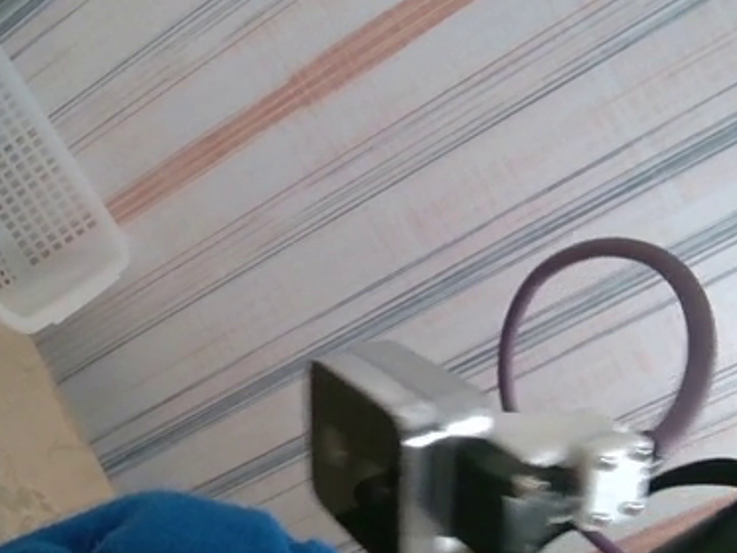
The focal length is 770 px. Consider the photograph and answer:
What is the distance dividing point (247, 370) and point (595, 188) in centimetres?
36.4

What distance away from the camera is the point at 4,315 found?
20.59 inches

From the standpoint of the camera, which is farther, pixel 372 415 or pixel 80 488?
pixel 80 488

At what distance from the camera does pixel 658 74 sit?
2.274 ft

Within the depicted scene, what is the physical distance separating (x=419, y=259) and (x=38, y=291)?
1.166ft

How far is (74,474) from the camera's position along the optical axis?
0.67m

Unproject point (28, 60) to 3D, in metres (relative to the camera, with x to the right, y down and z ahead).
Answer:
(-0.348, -0.222, 0.772)

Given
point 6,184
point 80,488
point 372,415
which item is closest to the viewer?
point 372,415

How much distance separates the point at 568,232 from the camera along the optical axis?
71.2 cm

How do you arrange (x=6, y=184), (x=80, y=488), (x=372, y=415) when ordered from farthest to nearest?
1. (x=6, y=184)
2. (x=80, y=488)
3. (x=372, y=415)

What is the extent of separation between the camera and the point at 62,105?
77.0cm

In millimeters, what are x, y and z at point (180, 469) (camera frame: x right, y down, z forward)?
(-195, 201, 775)

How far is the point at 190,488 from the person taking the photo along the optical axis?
30.49 inches

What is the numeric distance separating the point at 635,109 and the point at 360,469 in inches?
23.44

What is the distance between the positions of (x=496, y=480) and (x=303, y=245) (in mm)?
598

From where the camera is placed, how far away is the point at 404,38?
720mm

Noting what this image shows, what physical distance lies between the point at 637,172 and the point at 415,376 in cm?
57.2

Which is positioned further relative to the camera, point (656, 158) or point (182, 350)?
point (182, 350)

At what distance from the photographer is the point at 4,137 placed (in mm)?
735

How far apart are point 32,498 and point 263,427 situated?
0.779 feet

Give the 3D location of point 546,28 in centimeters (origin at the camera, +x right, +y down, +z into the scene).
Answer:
(15.1, -21.2, 70.2)

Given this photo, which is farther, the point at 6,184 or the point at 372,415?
the point at 6,184

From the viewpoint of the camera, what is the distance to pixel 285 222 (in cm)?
74.7
